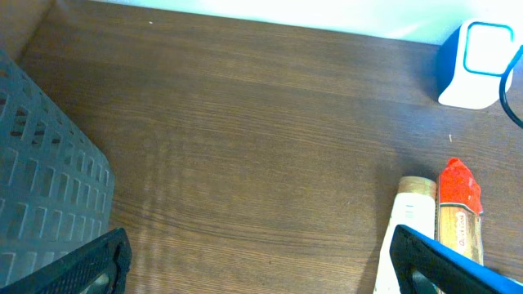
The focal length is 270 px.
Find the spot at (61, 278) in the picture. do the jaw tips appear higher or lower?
higher
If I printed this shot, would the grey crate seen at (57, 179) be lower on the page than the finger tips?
no
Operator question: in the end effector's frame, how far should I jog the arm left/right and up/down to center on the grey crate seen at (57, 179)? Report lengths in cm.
20.6 left / 7.3 down
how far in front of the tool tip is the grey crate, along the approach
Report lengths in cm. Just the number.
15.2
